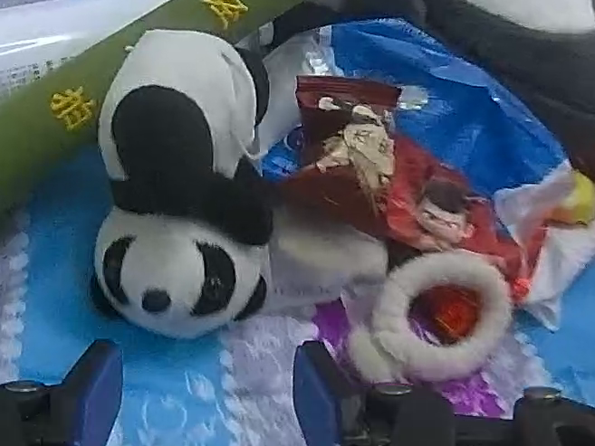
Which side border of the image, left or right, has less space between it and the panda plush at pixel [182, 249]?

left

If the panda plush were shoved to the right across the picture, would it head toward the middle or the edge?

the middle

